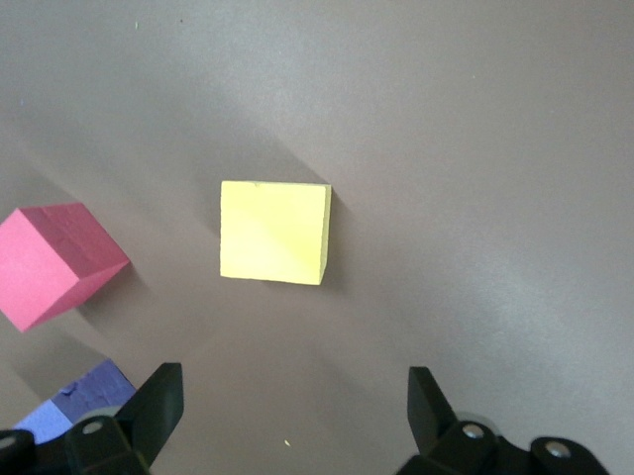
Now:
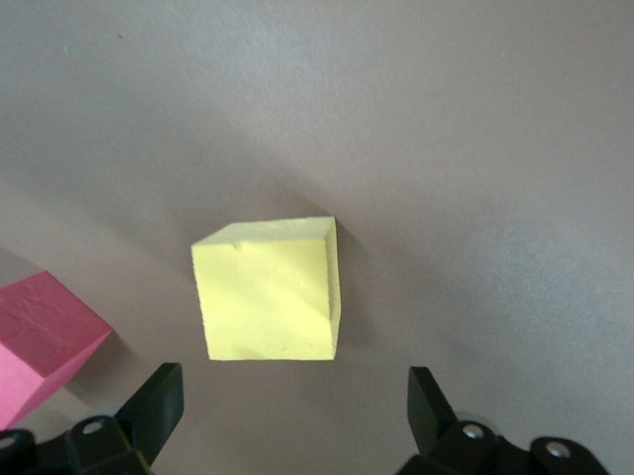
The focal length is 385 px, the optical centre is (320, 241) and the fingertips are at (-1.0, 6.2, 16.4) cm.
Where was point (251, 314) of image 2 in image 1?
[259, 241]
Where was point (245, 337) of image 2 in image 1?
[251, 260]
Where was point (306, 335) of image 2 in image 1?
[300, 263]
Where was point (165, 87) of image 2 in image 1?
[210, 65]
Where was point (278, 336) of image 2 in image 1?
[278, 263]
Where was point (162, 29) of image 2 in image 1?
[216, 20]
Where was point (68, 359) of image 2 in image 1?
[96, 271]
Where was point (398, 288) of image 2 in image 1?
[376, 250]
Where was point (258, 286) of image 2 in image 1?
[269, 220]
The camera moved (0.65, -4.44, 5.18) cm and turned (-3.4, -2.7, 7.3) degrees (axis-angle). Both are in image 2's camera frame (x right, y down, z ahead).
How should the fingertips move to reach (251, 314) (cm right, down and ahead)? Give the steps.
Same point in image 1: (259, 241)
Lens distortion: small
With the camera's turn undone = (259, 241) rotated by (3.4, 2.7, -7.3) degrees = (276, 225)
Parallax in y = 225 - 314 = -89 px
Pixels from centre = 225 - 241 = -16 px
Depth = (focal length * move down - pixels from centre * move ahead) / parallax = (385 * (-4.44) - (-16) * 5.18) / (-89) = (-1709.4 - (-82.88)) / (-89) = -1626.52 / (-89) = 18.3 cm
Right of the camera = (x - centre x) * depth / focal length = (251 - 320) * 18.3 / 385 = -3.3 cm
Down from the camera = (y - centre y) * depth / focal length = (314 - 241) * 18.3 / 385 = 3.5 cm
From the fingertips = (right, down, depth) - fingertips = (-3.3, 3.5, 18.3) - (-1.0, 6.2, 16.4) = (-2.3, -2.7, 1.9) cm
Is that point where the fingertips would close? no
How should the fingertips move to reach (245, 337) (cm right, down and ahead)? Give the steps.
Same point in image 1: (251, 260)
Lens distortion: small
With the camera's turn undone = (251, 260) rotated by (3.4, 2.7, -7.3) degrees = (271, 245)
Parallax in y = 245 - 337 = -92 px
Pixels from centre = 245 - 241 = 4 px
Depth = (focal length * move down - pixels from centre * move ahead) / parallax = (385 * (-4.44) - 4 * 5.18) / (-92) = (-1709.4 - 20.72) / (-92) = -1730.12 / (-92) = 18.8 cm
Right of the camera = (x - centre x) * depth / focal length = (245 - 320) * 18.8 / 385 = -3.7 cm
Down from the camera = (y - centre y) * depth / focal length = (337 - 241) * 18.8 / 385 = 4.7 cm
From the fingertips = (right, down, depth) - fingertips = (-3.7, 4.7, 18.8) - (-1.0, 6.2, 16.4) = (-2.7, -1.5, 2.4) cm
Is that point where the fingertips would close? no
